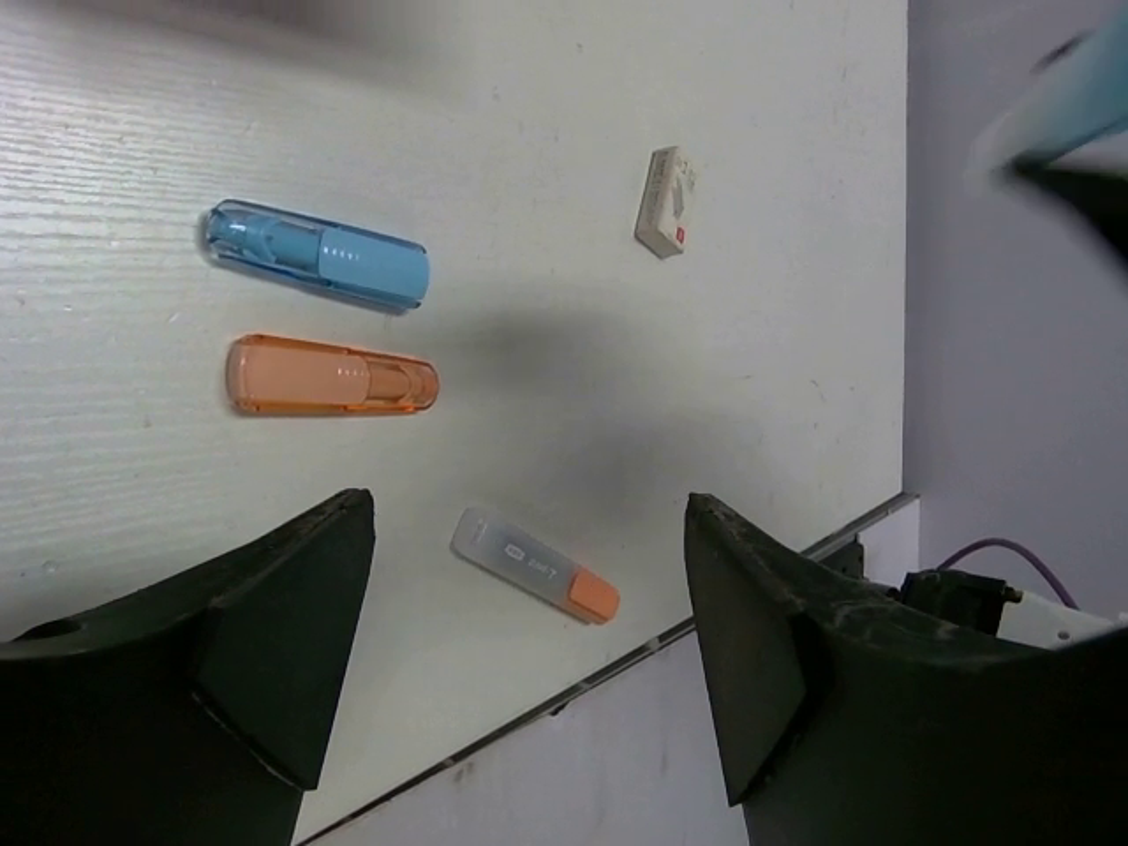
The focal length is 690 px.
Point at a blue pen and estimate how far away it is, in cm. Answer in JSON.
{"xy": [342, 259], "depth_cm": 25.5}
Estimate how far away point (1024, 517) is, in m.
0.735
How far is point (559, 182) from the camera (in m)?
0.352
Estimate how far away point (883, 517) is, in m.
0.717
